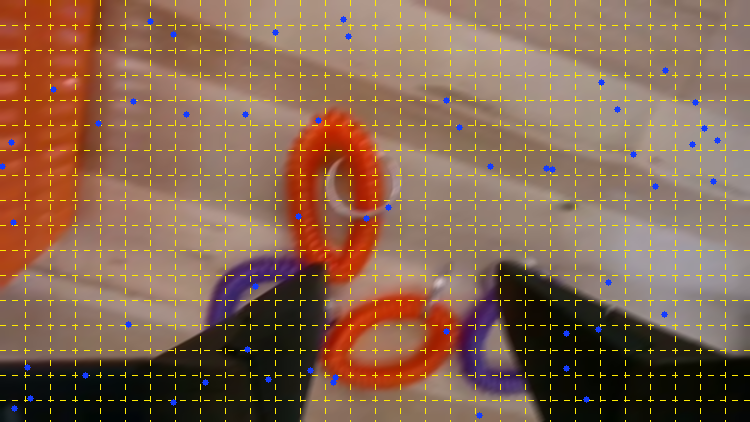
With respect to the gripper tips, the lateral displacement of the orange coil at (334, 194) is 28 millimetres to the left.
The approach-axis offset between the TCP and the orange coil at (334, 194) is 39 millimetres.
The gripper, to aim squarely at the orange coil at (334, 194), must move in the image up.
